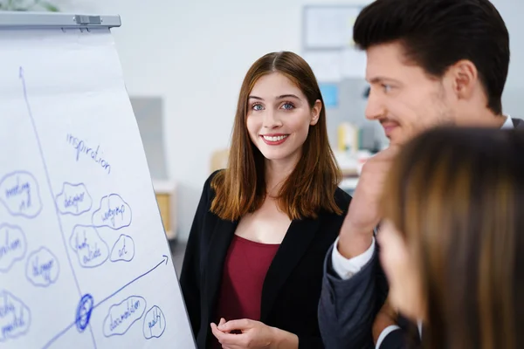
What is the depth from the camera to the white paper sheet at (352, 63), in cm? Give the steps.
Edge pixels: (353, 48), (353, 77)
Physical size across the line of sight: about 24.3 cm
Size in the image = 77 - 48 = 29 px
Focal length: about 520 px
Distance from the camera = focal length * physical size / size in the image = 520 * 24.3 / 29 = 435.7 cm
